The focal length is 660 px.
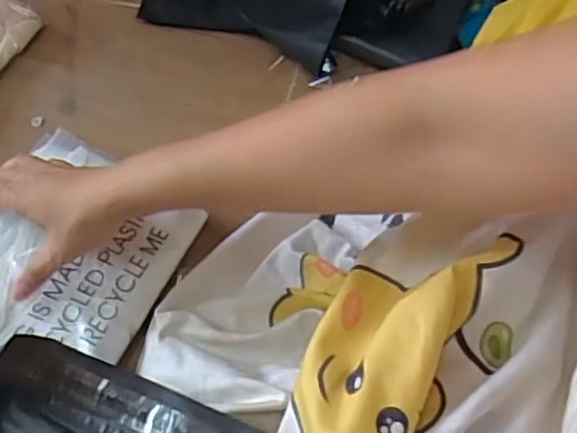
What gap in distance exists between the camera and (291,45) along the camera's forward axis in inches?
26.92

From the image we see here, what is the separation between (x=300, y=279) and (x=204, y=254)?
0.086 meters

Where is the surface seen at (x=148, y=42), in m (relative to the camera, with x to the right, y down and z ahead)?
(-0.148, -0.184, 0.671)

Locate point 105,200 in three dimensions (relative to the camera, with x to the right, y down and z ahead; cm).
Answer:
(-12.7, -1.1, 44.3)

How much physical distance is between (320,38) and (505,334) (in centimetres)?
36.7

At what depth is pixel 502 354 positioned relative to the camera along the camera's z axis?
42.8 cm

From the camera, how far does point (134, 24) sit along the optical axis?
2.241 feet

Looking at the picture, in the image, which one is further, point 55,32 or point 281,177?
point 55,32

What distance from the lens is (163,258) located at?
21.63 inches

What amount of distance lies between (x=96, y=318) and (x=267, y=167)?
0.674ft

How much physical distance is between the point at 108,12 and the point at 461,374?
51.6 cm

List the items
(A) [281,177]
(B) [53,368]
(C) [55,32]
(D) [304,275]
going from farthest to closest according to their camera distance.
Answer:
(C) [55,32] > (D) [304,275] > (B) [53,368] > (A) [281,177]

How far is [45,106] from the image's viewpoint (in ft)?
2.029

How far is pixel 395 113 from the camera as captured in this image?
1.135 ft

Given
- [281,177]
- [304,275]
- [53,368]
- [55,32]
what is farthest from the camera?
[55,32]

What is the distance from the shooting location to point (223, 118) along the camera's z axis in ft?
2.079

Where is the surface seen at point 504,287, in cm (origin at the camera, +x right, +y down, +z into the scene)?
(13.2, 4.3, 43.5)

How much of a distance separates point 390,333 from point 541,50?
7.20 inches

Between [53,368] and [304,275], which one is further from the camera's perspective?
[304,275]

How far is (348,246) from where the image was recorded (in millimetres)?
562

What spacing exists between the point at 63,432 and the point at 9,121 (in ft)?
1.048

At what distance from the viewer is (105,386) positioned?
16.87 inches

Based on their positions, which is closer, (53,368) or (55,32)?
(53,368)
